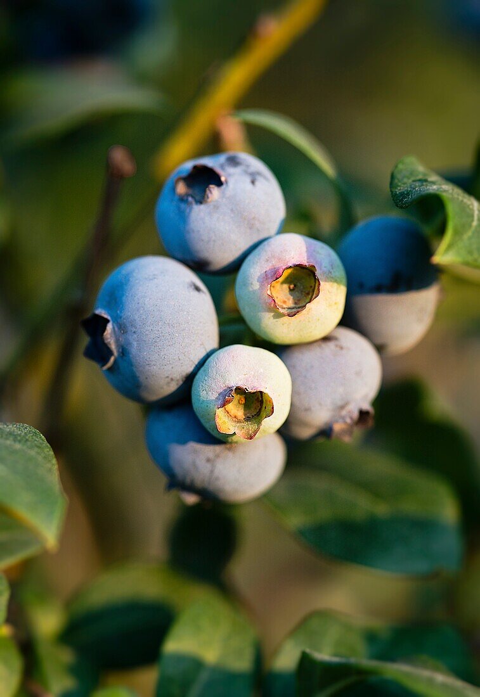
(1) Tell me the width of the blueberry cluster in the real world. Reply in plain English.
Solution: The real width of the blueberry cluster is roughly 3.4 centimetres.
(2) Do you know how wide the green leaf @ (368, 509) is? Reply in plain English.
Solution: From the image, the width of the green leaf @ (368, 509) is estimated at 1.5 centimetres.
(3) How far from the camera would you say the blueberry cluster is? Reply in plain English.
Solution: The camera is separated from the blueberry cluster by 10.9 centimetres.
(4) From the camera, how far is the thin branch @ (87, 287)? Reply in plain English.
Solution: The z-distance from the camera to the thin branch @ (87, 287) is 13.9 centimetres.
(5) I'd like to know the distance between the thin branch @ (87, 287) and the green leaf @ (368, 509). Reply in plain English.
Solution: The distance from the thin branch @ (87, 287) to the green leaf @ (368, 509) is 4.7 centimetres.
